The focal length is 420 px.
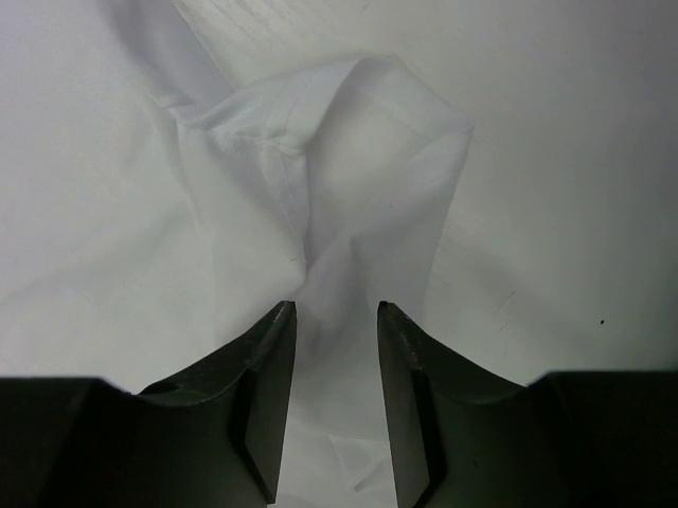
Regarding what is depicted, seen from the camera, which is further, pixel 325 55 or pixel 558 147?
pixel 558 147

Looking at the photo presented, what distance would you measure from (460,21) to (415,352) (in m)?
0.13

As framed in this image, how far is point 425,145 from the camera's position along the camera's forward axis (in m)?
0.17

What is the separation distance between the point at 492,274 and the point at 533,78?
0.09 meters

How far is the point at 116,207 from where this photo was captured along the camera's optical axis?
0.17 meters

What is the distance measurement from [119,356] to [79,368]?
0.064 feet

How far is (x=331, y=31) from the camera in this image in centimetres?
15.6

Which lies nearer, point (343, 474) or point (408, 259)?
point (408, 259)

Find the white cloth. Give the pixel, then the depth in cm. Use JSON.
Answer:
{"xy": [319, 159], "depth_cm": 16.9}

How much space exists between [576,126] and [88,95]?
0.20 m

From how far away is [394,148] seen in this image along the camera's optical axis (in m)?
0.17

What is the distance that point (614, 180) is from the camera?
7.40 inches

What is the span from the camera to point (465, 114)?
17.1 cm

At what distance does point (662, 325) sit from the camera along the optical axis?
21.8 cm

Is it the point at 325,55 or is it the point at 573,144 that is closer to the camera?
the point at 325,55

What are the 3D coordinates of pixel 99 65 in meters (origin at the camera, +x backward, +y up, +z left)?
(-0.152, 0.069, 0.087)

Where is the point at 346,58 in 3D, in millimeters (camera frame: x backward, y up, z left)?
(-159, 74, -4)

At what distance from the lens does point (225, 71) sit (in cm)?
15.6
